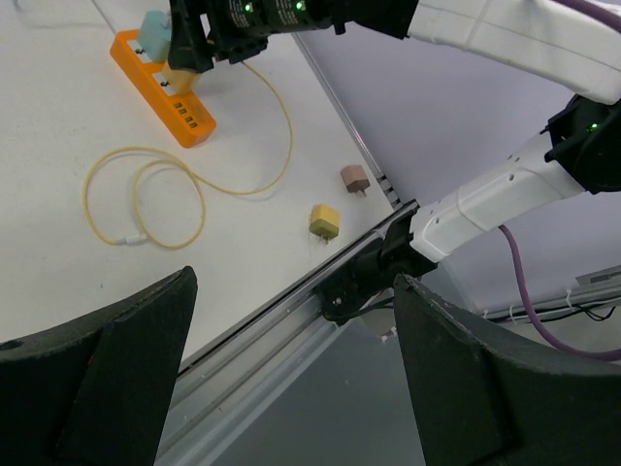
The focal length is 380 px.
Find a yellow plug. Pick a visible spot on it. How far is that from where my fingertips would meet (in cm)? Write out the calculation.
Where the fingertips would meet: at (293, 280), depth ≈ 14.9 cm
Yellow plug: at (324, 217), depth ≈ 59.6 cm
Ahead = object depth - fingertip depth = 59.6 - 14.9 = 44.7 cm
Right of the fingertips ≈ 3.0 cm
Down from the fingertips ≈ -4.5 cm
Straight-line distance = sqrt(ahead^2 + right^2 + down^2) = sqrt(44.7^2 + 3.0^2 + (-4.5)^2) = 45.0 cm
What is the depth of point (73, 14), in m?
0.48
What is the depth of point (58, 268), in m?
0.37
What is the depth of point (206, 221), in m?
0.49
